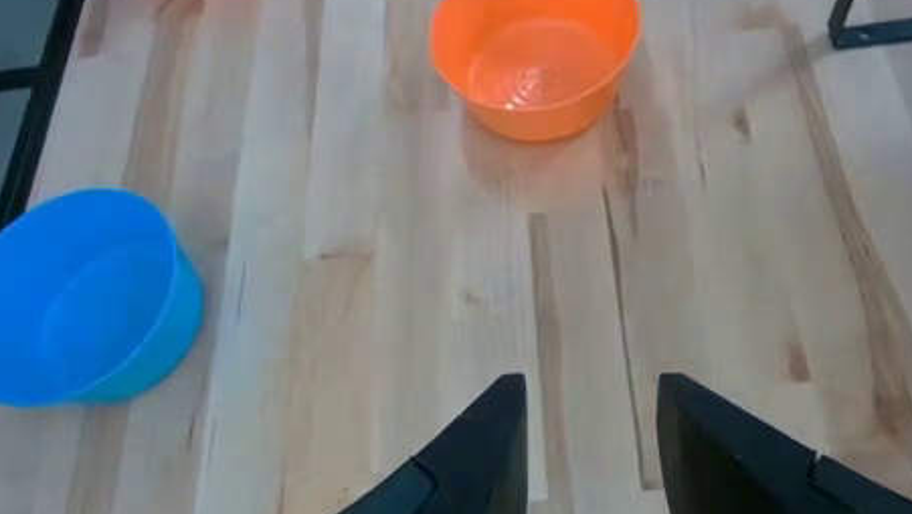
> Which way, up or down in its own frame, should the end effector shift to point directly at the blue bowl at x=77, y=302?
down
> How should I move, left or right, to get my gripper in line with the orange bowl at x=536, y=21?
left
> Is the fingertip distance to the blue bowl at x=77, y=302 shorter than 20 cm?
nope
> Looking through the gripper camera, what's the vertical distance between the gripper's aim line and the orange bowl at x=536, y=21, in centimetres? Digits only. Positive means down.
-7.4
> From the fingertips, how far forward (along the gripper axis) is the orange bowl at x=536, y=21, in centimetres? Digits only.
35.2
